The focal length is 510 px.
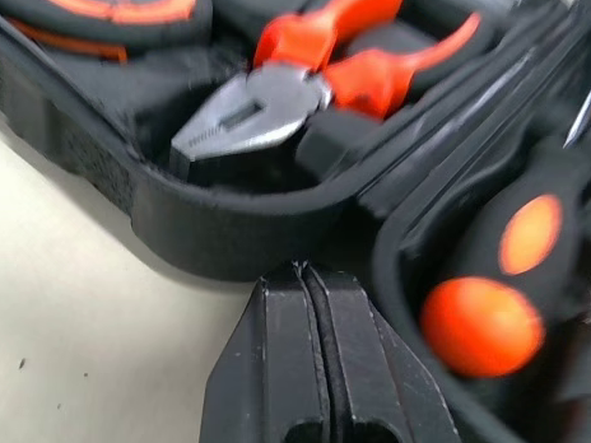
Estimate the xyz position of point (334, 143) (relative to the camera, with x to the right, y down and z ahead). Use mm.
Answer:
(9, -17, 115)

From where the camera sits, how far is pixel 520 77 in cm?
16.0

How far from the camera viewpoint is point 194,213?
0.299ft

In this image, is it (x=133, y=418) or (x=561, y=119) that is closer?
(x=133, y=418)

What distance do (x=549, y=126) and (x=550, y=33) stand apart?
0.194 feet

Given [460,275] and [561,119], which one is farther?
[561,119]

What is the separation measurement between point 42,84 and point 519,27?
0.167 m

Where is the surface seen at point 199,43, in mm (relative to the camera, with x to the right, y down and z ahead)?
(-26, -47, 136)

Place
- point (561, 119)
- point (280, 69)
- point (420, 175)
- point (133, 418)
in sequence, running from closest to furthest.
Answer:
point (133, 418) → point (420, 175) → point (280, 69) → point (561, 119)

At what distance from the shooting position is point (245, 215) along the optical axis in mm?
89

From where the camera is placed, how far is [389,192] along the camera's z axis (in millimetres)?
102

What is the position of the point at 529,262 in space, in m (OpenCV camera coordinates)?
(0.046, 0.008, 0.101)

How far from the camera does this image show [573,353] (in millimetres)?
98

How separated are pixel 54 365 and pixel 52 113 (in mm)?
52

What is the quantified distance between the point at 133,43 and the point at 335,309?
0.085m

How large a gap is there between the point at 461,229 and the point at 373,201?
0.028 m

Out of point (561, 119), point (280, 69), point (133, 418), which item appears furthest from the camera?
point (561, 119)

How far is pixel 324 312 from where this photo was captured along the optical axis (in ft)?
0.251

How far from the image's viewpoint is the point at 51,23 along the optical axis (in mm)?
114

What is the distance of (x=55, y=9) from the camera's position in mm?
116

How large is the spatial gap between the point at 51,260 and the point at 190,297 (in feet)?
0.094

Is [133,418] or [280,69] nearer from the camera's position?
[133,418]

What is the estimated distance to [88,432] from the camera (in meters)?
0.078
